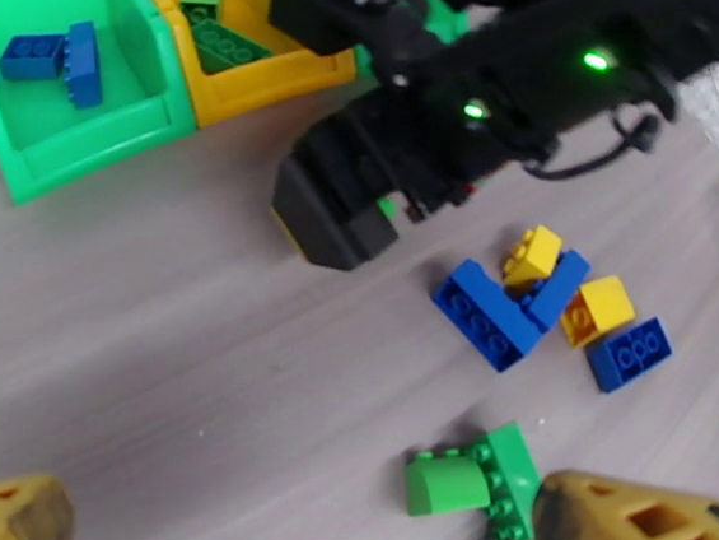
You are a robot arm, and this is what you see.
If a printer prints this photo starting from its top edge, which of the small green block at (446, 483) or the small yellow brick at (601, 306) gets printed first? Answer: The small yellow brick.
Starting at the small green block at (446, 483) in the picture, which horizontal direction leads toward the small yellow brick at (601, 306), right or left? Answer: Right.
Cutting a strip off one side of this photo to lose the small green block at (446, 483) but keep the small yellow brick at (601, 306), which side should I cut, right or left? Answer: Left.
